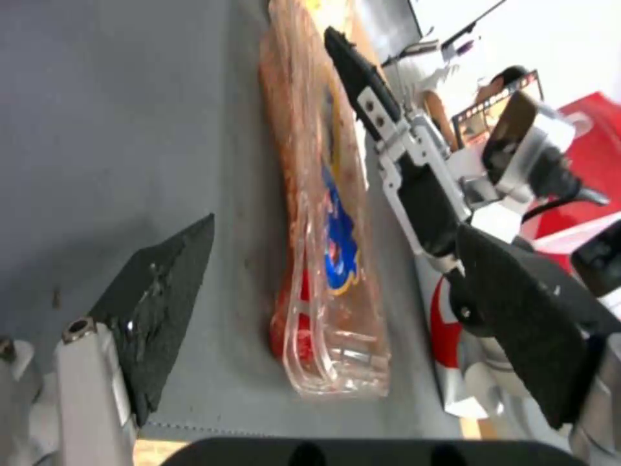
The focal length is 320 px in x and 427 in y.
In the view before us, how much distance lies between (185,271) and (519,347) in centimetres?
10.7

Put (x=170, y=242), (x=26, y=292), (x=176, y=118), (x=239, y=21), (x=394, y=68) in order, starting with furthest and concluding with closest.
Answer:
(x=394, y=68)
(x=239, y=21)
(x=176, y=118)
(x=170, y=242)
(x=26, y=292)

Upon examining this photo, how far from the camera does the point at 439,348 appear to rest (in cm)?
39.9

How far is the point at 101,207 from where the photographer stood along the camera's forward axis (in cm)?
10.1

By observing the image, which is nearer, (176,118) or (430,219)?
(176,118)

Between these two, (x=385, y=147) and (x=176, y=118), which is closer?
(x=176, y=118)

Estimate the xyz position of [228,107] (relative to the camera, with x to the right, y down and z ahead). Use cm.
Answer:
(-4.4, -5.2, 17.1)

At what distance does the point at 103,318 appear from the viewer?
0.265 ft

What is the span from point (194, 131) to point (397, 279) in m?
0.284

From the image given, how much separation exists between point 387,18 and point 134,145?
339.0cm

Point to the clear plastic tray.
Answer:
(326, 259)

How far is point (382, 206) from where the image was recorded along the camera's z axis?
1.266 ft

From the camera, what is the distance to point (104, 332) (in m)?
0.078

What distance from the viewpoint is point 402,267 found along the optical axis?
397mm

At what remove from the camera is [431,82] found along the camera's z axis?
197.0cm

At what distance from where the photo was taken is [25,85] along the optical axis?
0.092 meters

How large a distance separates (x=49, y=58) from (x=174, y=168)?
4.6 cm

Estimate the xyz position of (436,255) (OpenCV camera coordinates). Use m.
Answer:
(0.091, 0.012, 0.227)
